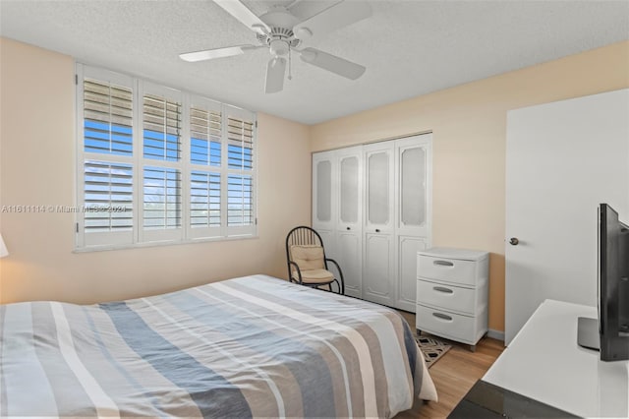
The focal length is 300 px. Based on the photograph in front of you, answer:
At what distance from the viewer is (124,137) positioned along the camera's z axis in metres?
2.74

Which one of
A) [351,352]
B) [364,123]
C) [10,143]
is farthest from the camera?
[364,123]

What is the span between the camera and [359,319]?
1.80 m

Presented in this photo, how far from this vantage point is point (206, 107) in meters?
3.32

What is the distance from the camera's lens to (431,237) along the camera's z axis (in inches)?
130

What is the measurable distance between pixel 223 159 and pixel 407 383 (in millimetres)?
2857

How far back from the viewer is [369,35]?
2.15 metres

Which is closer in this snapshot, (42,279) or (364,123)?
(42,279)

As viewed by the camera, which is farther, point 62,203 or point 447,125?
point 447,125

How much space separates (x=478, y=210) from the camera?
9.71ft

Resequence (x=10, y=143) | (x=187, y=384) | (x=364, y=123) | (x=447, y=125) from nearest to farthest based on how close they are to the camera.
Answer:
(x=187, y=384), (x=10, y=143), (x=447, y=125), (x=364, y=123)

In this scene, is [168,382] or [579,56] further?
[579,56]

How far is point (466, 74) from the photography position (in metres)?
2.79

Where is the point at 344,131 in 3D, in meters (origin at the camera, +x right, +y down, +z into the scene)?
(0.42, -1.09, 4.14)

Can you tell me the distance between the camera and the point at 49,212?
238 cm

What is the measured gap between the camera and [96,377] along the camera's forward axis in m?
1.21

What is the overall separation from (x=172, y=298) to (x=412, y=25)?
2668mm

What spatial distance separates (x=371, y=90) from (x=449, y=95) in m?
0.82

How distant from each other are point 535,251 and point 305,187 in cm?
291

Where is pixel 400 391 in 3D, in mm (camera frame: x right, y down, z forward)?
(499, 1058, 1722)

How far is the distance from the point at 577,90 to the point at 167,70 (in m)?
3.49

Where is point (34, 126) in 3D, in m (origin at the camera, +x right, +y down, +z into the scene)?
(-2.18, -0.65, 2.31)

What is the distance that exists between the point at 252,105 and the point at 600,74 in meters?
3.28
